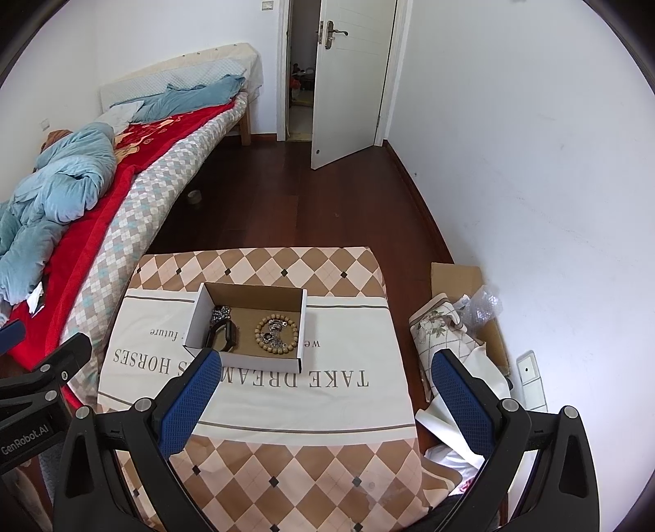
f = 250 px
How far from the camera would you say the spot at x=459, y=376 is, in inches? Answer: 3.2in
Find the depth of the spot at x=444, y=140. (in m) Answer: 1.068m
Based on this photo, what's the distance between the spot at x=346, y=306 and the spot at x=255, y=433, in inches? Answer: 11.0in
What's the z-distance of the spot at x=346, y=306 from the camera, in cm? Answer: 47.2cm
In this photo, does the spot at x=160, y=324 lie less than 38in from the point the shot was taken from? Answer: Yes
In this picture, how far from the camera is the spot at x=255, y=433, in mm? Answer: 317mm
